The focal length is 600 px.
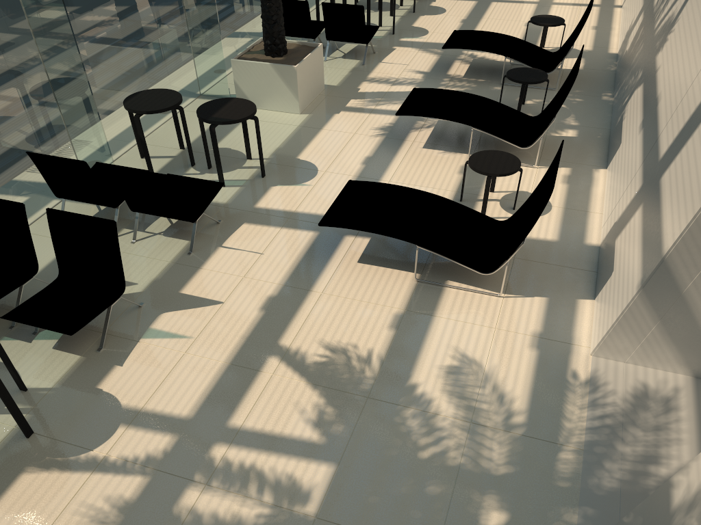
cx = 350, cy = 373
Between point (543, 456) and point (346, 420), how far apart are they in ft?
4.82

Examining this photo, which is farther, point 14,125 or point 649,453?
point 14,125

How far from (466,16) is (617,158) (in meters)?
6.65

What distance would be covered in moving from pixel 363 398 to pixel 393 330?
853 millimetres

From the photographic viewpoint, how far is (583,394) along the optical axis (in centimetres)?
471

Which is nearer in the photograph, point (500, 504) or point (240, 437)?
point (500, 504)

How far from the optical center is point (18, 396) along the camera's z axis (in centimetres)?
477

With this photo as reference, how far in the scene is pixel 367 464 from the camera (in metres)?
4.26

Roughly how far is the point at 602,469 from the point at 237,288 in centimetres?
357

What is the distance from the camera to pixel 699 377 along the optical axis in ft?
15.8

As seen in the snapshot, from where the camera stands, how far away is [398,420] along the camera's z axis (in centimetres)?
454

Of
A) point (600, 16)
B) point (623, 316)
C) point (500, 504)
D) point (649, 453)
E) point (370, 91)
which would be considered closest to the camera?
point (500, 504)

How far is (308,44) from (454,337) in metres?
6.00

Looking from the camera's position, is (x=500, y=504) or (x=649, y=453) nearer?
(x=500, y=504)

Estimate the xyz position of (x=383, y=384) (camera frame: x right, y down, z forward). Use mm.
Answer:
(262, 90, 4812)

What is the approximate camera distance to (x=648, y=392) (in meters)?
4.71

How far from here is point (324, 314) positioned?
214 inches

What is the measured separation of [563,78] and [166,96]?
242 inches

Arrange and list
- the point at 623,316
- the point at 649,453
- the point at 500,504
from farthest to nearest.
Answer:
the point at 623,316, the point at 649,453, the point at 500,504

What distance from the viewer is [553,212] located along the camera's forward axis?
6606 mm

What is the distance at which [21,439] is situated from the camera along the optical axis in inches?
176

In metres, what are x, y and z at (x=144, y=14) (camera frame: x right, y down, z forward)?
(-2.61, -4.53, 7.53)

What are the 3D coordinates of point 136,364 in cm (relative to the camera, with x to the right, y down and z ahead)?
(-180, -7, 501)
